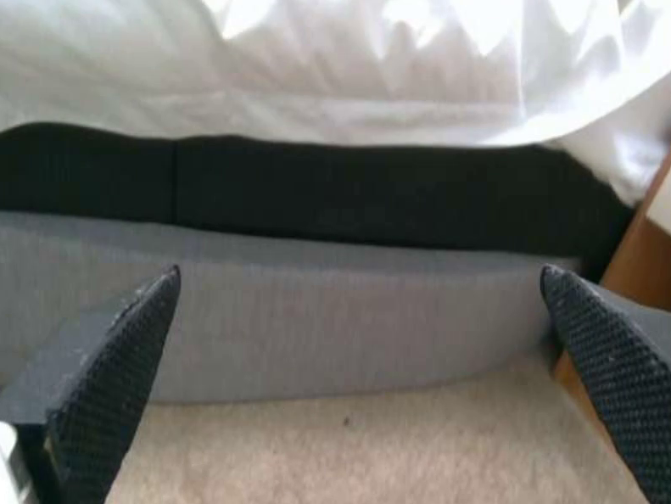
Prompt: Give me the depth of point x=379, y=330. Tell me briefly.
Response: The estimated depth of point x=379, y=330 from the camera is 0.559 m.

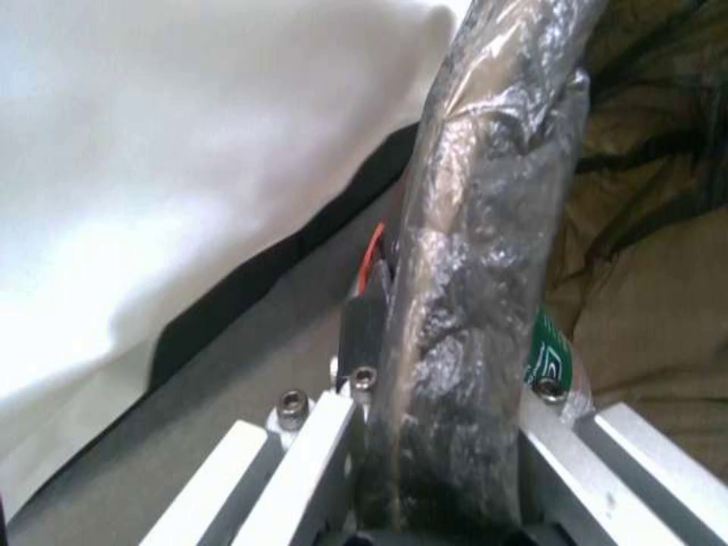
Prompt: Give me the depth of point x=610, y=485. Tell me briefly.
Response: The estimated depth of point x=610, y=485 from the camera is 0.066 m.

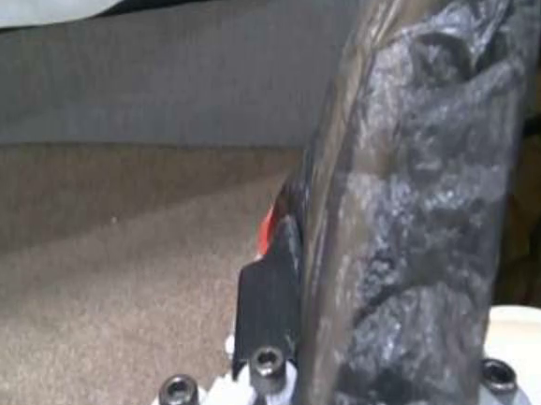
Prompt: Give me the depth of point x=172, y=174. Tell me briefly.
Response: The estimated depth of point x=172, y=174 from the camera is 0.567 m.

